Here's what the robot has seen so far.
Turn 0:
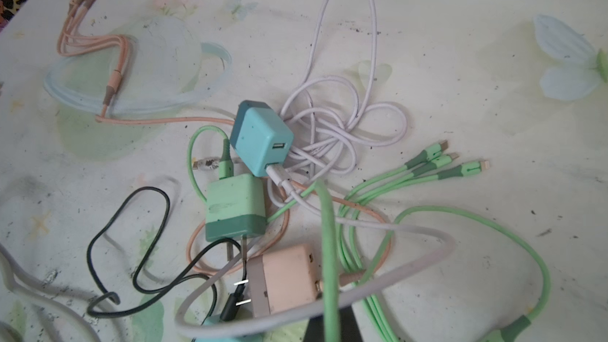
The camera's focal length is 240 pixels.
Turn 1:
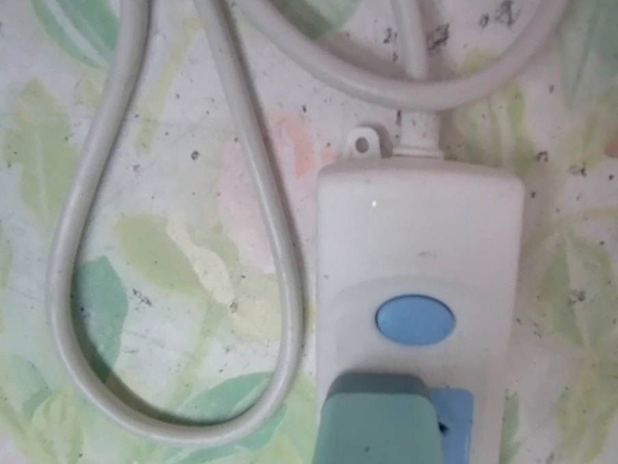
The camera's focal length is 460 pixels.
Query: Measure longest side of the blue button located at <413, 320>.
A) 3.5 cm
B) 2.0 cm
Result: B) 2.0 cm
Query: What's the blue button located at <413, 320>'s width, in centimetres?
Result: 1.3 cm
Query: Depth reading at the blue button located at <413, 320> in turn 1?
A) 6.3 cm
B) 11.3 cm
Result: B) 11.3 cm
